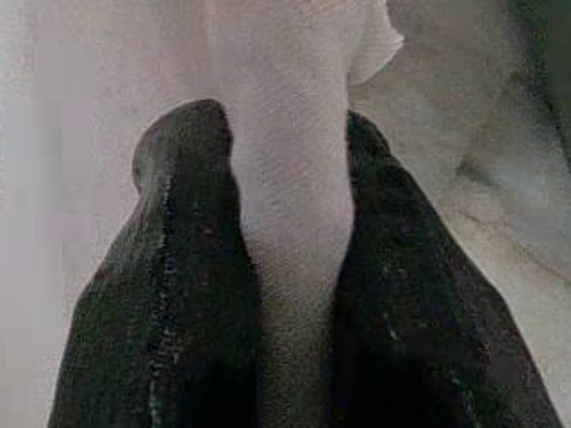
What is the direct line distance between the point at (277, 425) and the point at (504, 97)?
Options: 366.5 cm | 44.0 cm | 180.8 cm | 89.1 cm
89.1 cm
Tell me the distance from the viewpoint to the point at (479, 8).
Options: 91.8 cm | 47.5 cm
91.8 cm
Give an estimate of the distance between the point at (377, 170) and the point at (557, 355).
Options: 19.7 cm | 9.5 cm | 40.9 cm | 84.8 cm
84.8 cm
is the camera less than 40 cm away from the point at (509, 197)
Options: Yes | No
No
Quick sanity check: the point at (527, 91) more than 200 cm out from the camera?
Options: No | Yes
No
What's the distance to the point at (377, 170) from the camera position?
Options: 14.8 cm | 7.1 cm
7.1 cm
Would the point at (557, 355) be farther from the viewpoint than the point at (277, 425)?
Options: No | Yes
Yes
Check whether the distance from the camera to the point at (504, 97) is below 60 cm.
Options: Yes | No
No
